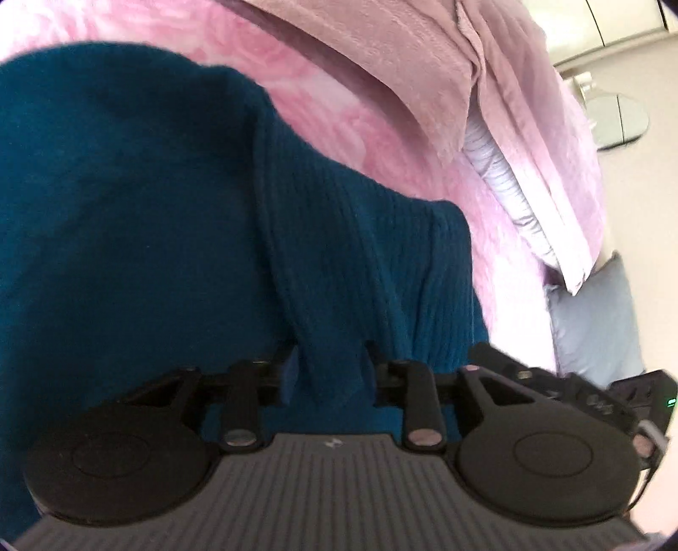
Q: From the camera, how far is the spot located at (593, 321)? Roughly is fine.
A: That's 65 cm.
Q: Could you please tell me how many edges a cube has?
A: A cube has twelve edges.
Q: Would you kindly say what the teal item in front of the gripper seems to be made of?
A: It seems to be made of soft knitted fabric.
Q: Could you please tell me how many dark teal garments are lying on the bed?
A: Just one
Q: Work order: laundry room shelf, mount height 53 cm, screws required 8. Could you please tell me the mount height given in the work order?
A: The mount height given is 53 cm.
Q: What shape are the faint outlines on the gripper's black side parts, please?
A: Round, like ovals
Q: How far apart are the pink rose-patterned bedspread located at (331, 110) and the spot at (351, 298) in real space, point to point? Roughly is fine.
A: Estimated: 15 cm.
Q: Is it the pink rose-patterned bedspread located at (331, 110) or the dark teal knit sweater located at (148, 221) that's closer to the camera?
A: The nearer one is the dark teal knit sweater.
